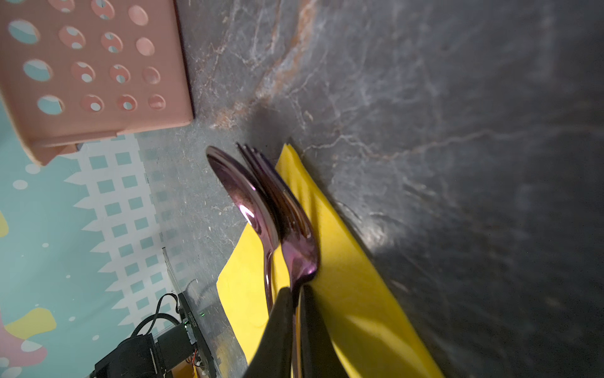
which nearer the point at <91, 166> or the point at <237, 268> = The point at <237, 268>.
the point at <64, 258> to the point at <237, 268> straight line = 655 millimetres.
depth margin the point at <117, 193> over the point at <190, 173> = 363 millimetres.
front-most of the point at <236, 194>, the point at <82, 245> = The point at <236, 194>.
distance from the point at <190, 173> to the point at <117, 193> = 526 millimetres.
